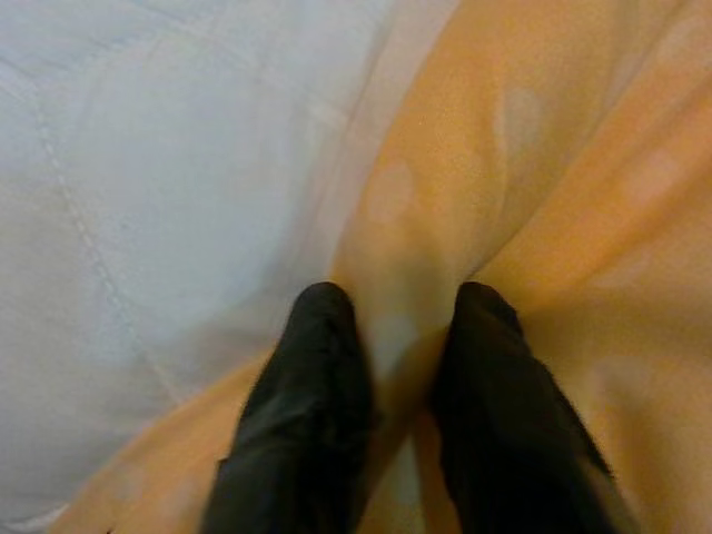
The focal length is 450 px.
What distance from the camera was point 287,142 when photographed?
94mm

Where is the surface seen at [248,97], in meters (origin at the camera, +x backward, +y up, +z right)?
(-0.093, 0.035, -0.022)

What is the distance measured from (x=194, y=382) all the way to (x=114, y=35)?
7.4 cm

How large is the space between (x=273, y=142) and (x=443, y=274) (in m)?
0.05

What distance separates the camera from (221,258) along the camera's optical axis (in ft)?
0.31

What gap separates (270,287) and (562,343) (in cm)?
6.1

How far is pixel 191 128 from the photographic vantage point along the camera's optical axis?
0.09 meters

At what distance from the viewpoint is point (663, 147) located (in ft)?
0.26

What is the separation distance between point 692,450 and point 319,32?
102 mm

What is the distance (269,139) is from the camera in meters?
0.09

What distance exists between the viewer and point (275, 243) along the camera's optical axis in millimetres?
93

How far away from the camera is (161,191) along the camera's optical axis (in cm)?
9.4

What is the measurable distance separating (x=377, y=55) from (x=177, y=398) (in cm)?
8.7

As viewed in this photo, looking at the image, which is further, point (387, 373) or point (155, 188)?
point (155, 188)

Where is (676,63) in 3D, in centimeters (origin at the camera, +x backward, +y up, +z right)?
(-8.4, 3.8, 6.1)

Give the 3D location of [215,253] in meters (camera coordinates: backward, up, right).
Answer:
(-0.095, 0.003, -0.030)

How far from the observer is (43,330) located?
0.322ft

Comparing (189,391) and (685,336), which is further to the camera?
(189,391)

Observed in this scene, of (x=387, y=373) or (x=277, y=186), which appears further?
(x=277, y=186)

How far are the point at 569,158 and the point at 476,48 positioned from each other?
2.9 cm

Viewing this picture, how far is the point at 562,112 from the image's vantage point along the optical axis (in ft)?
0.26
